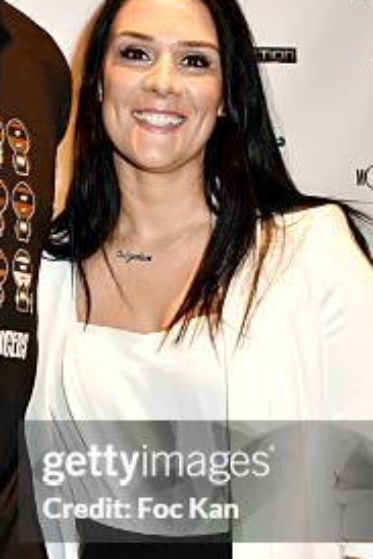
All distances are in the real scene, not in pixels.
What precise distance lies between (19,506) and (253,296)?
41cm

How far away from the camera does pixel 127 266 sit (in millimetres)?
2135

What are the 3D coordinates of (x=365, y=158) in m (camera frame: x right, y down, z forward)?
(0.35, -0.24, 2.98)

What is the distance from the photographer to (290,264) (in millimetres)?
2006

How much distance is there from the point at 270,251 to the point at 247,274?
0.04 metres

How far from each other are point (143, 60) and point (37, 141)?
0.76ft

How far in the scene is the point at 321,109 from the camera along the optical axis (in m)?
2.94

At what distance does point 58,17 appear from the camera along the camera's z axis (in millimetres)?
2703

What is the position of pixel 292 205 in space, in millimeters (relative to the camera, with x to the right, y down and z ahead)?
(145, -102, 2097)

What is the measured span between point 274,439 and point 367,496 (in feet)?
0.53

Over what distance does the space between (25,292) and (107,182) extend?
35 centimetres

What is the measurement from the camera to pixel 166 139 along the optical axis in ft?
6.79

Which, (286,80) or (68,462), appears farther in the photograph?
(286,80)

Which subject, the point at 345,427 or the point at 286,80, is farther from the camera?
the point at 286,80

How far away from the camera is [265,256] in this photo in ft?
6.66

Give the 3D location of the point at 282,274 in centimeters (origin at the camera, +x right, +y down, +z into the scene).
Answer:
(12, -1, 200)

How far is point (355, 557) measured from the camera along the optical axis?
197 centimetres

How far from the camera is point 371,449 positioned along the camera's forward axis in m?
2.00

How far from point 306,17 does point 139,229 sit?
912mm

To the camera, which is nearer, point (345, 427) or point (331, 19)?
point (345, 427)

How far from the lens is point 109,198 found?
7.21 ft
